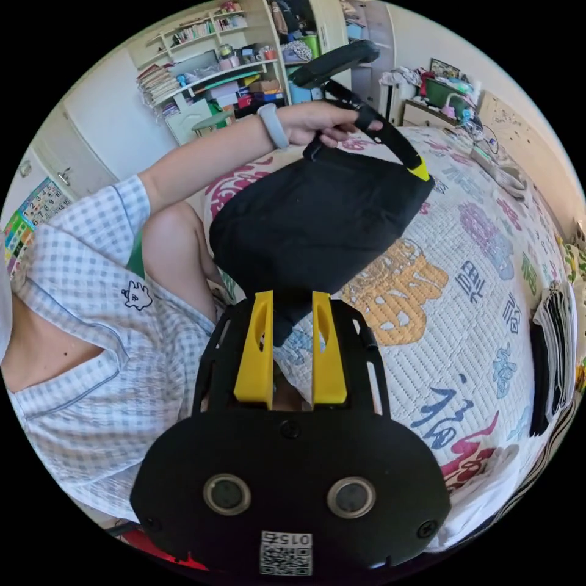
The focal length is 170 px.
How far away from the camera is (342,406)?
5.6cm

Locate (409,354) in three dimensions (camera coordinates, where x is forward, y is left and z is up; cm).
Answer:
(17.3, -14.3, -7.0)

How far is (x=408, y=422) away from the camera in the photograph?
0.14 metres

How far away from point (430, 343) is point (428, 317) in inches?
1.40

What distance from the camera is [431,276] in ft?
0.66

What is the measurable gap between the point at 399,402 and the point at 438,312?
128 mm

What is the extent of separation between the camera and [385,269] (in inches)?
8.50

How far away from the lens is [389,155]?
12.13 inches

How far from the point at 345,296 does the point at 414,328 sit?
0.326 ft

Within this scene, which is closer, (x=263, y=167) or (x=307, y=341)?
(x=307, y=341)

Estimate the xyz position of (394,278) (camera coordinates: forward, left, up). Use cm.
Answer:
(21.0, -13.9, 2.4)

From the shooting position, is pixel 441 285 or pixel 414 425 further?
pixel 441 285

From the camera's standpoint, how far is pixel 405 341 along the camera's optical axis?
0.18 m

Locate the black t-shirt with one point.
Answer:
[317,229]

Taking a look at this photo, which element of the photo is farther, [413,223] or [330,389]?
[413,223]

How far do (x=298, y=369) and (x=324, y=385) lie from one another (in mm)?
159

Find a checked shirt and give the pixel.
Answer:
(92, 339)

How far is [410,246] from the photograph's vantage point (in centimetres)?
22.1

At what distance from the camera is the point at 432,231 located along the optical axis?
0.727 ft

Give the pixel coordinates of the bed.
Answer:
[476, 342]
